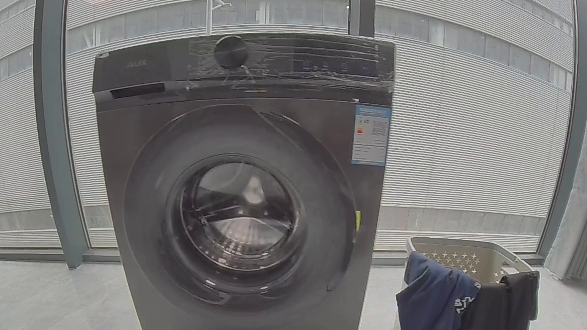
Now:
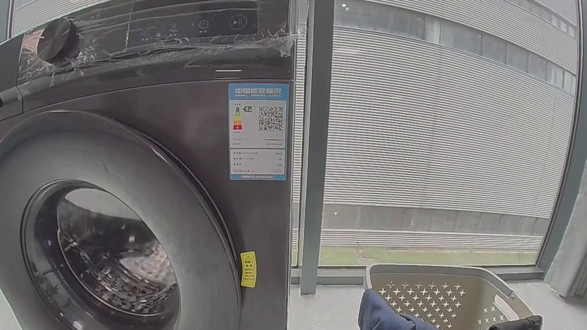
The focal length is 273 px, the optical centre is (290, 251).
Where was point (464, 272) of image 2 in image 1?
[479, 244]
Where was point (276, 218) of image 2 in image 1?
[375, 189]
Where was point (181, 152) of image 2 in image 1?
[321, 144]
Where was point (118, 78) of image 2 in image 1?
[282, 90]
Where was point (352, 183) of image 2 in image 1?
hidden
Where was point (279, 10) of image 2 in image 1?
[387, 64]
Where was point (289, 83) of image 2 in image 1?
[390, 108]
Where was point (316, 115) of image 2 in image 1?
hidden
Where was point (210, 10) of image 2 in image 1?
[347, 57]
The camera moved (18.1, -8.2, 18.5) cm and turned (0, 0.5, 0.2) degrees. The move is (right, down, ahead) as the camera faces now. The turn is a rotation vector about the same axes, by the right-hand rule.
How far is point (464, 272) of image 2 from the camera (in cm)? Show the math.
Match in image 1: (479, 244)
Lens distortion: too large to triangulate
Depth by eye ≈ 66.8 cm
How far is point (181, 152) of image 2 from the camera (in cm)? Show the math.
Match in image 1: (321, 144)
Lens distortion: too large to triangulate
Depth by eye ≈ 29.7 cm
